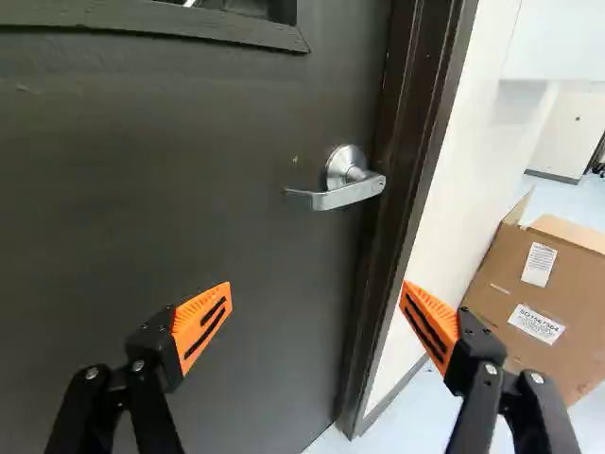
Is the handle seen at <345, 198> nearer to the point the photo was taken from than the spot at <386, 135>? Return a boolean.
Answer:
true
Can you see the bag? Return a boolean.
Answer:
false
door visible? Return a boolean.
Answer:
true
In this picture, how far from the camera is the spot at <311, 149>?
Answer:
Looking through the camera, the spot at <311, 149> is about 314 millimetres away.
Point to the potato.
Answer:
I don't see the potato anywhere in the frame.
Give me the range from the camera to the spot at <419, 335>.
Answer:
The distance between the lens and the spot at <419, 335> is 154 millimetres.
